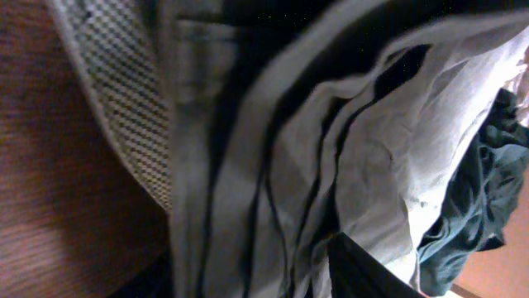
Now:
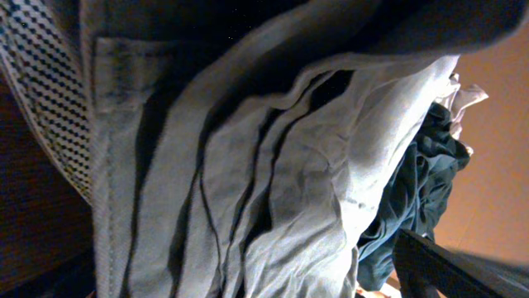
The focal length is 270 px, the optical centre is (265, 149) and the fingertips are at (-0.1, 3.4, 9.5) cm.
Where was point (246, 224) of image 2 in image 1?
[312, 226]
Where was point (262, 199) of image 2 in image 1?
[327, 199]
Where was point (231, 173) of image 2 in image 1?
[296, 169]
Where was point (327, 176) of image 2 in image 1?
[390, 172]
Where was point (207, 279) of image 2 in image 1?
[275, 284]
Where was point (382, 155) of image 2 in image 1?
[446, 147]
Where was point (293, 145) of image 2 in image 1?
[357, 138]
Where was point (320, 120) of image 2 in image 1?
[385, 109]
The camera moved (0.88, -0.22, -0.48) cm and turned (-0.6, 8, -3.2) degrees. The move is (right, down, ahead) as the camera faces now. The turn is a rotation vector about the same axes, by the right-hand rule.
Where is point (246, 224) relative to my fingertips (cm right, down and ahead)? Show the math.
Match in image 1: (312, 226)
Lens distortion: small
Corrected for the turn = (312, 226) rotated by (0.6, -8, 3.2) degrees = (270, 223)
Disparity in x = 270 − 246 = 24 px
Pixels from centre = 270 − 265 = 5 px
Depth = (focal length × move right − pixels from centre × move ahead) / disparity = (270 × 0.88 − 5 × (-0.48)) / 24 = (237.6 − (-2.4)) / 24 = 240 / 24 = 10.0 cm
Right of the camera = (x − centre x) × depth / focal length = (246 − 265) × 10.0 / 270 = -0.7 cm
Down from the camera = (y − centre y) × depth / focal length = (224 − 149) × 10.0 / 270 = 2.8 cm
From the fingertips = (right, down, depth) − fingertips = (-0.7, 2.8, 10.0) − (-0.1, 3.4, 9.5) = (-0.6, -0.6, 0.5) cm
Is that point where the fingertips would close? maybe
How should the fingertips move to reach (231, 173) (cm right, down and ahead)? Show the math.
Match in image 1: (296, 169)
Lens distortion: small
Corrected for the turn = (296, 169) rotated by (0.6, -8, 3.2) degrees = (257, 167)
Disparity in x = 257 − 231 = 26 px
Pixels from centre = 257 − 265 = -8 px
Depth = (focal length × move right − pixels from centre × move ahead) / disparity = (270 × 0.88 − (-8) × (-0.48)) / 26 = (237.6 − 3.84) / 26 = 233.76 / 26 = 9.0 cm
Right of the camera = (x − centre x) × depth / focal length = (231 − 265) × 9.0 / 270 = -1.1 cm
Down from the camera = (y − centre y) × depth / focal length = (173 − 149) × 9.0 / 270 = 0.8 cm
From the fingertips = (right, down, depth) − fingertips = (-1.1, 0.8, 9.0) − (-0.1, 3.4, 9.5) = (-1.0, -2.6, -0.5) cm
Is that point where the fingertips would close? no
